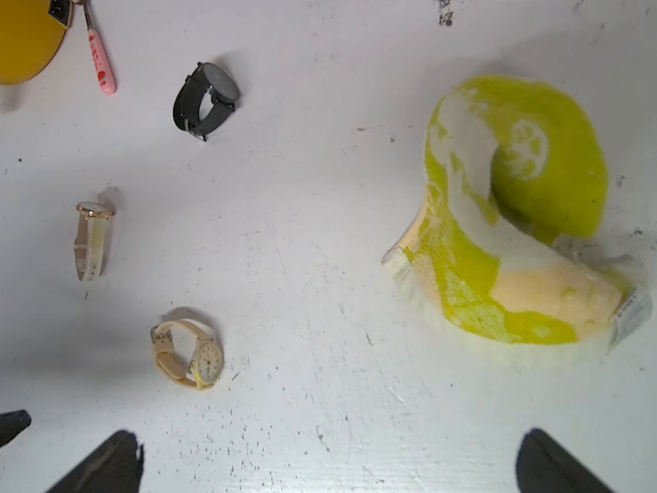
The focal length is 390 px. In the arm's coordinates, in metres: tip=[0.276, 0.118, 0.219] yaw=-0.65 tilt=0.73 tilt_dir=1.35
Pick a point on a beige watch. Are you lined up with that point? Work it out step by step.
Beige watch: pixel (92, 239)
Where the gripper would land, going straight down: (425, 357)
Offset right in the image ~ -0.307 m
Offset up in the image ~ 0.091 m
Image right, in the arm's axes = (cos(yaw), sin(yaw)) = (cos(-0.65), sin(-0.65)) = (0.796, -0.605)
Image up, in the arm's axes = (-sin(yaw), cos(yaw)) = (0.605, 0.796)
Move = offset right * image right + offset up * image up = -0.307 * (0.796, -0.605) + 0.091 * (0.605, 0.796) = (-0.189, 0.258) m
Goal = tip + move = (0.276, 0.118) + (-0.189, 0.258) = (0.087, 0.376) m
Distance to move = sqrt((-0.189)**2 + 0.258**2) = 0.320 m
Lined up (within 0.02 m)? 0.320 >= 0.02, so no
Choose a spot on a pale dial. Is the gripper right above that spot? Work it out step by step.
Pale dial: pixel (208, 362)
Where the gripper would land, going straight down: (425, 357)
Offset right in the image ~ -0.176 m
Offset up in the image ~ -0.010 m
Image right, in the arm's axes = (cos(yaw), sin(yaw)) = (cos(-0.65), sin(-0.65)) = (0.796, -0.605)
Image up, in the arm's axes = (-sin(yaw), cos(yaw)) = (0.605, 0.796)
Move = offset right * image right + offset up * image up = -0.176 * (0.796, -0.605) + (-0.010) * (0.605, 0.796) = (-0.146, 0.099) m
Goal = tip + move = (0.276, 0.118) + (-0.146, 0.099) = (0.130, 0.217) m
Distance to move = sqrt((-0.146)**2 + 0.099**2) = 0.176 m
Lined up (within 0.02 m)? 0.176 >= 0.02, so no
